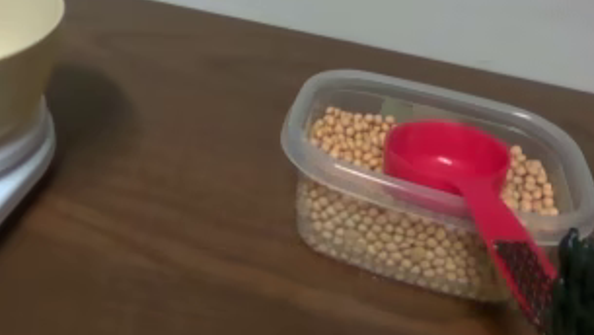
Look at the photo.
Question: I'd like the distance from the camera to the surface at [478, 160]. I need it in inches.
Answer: The distance from the camera to the surface at [478, 160] is 13.9 in.

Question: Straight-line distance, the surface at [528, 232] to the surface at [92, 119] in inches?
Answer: The surface at [528, 232] and the surface at [92, 119] sit about 11.2 in from each other.

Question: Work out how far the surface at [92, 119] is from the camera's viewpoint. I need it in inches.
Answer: The surface at [92, 119] is at a depth of 17.0 in.

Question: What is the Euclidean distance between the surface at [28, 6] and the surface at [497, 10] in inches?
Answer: Going straight from the surface at [28, 6] to the surface at [497, 10] covers 16.2 in.

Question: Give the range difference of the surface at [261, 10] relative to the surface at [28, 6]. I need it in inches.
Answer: Taking the surface at [28, 6] as the reference, the surface at [261, 10] is farther away by 9.7 in.

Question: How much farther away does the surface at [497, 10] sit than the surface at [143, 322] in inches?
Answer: Behind the surface at [143, 322], at a greater camera distance, sits the surface at [497, 10], by 11.0 in.

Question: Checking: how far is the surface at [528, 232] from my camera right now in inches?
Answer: The depth of the surface at [528, 232] is 12.0 in.

